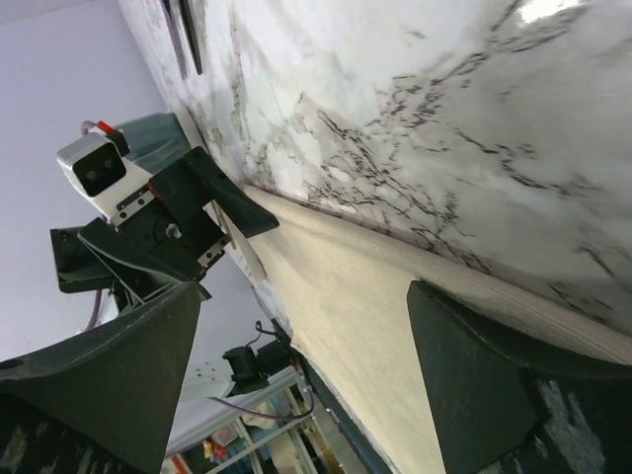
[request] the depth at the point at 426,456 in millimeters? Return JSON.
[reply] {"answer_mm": 255}
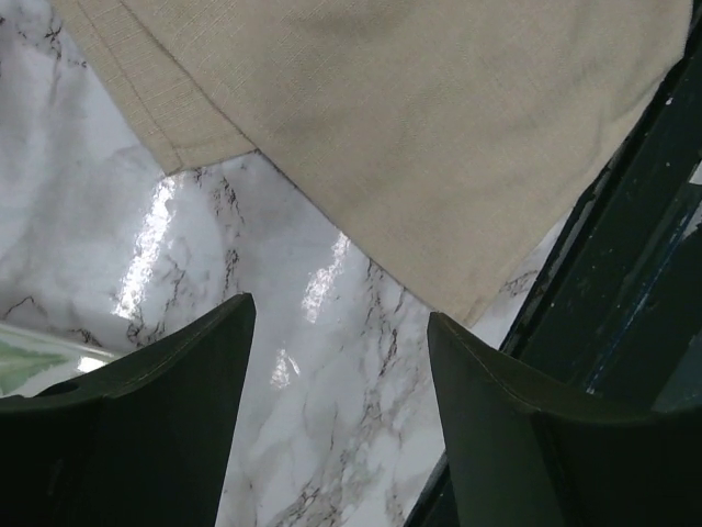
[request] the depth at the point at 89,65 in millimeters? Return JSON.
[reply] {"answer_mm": 181}
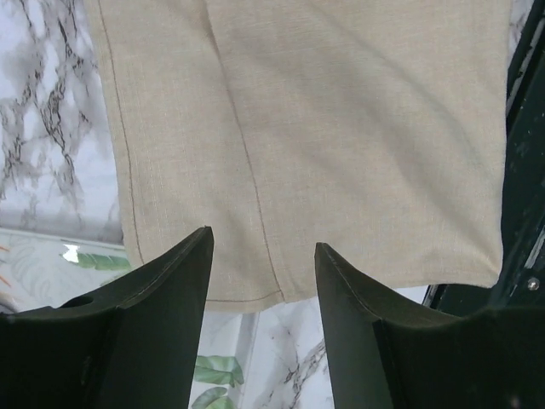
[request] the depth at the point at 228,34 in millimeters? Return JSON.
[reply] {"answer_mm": 214}
